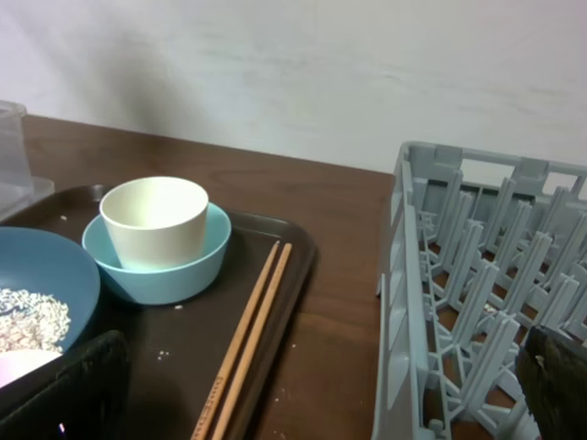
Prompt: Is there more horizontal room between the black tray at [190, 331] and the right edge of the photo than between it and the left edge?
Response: yes

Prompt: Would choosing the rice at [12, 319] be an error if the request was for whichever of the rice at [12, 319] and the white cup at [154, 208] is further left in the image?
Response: no

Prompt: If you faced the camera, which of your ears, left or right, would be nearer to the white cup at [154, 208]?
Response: right

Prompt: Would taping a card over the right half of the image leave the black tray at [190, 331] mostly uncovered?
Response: yes

